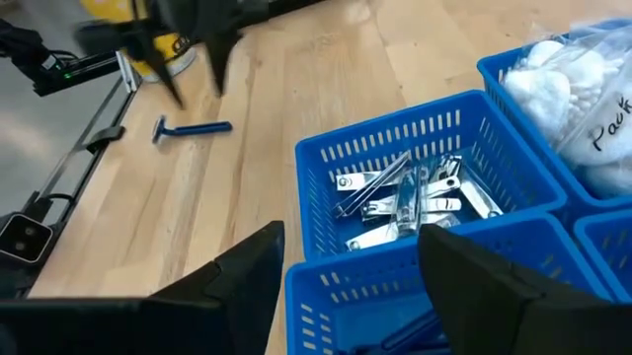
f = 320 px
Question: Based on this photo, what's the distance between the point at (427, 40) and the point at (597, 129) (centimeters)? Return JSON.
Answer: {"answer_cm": 24.8}

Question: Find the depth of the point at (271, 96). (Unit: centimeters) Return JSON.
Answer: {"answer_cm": 42.3}

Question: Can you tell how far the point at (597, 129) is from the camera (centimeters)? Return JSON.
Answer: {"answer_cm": 19.9}

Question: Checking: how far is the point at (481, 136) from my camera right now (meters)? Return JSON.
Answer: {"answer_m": 0.247}

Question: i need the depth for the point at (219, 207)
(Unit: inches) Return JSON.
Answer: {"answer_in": 12.7}

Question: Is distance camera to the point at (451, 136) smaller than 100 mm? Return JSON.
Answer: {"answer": false}

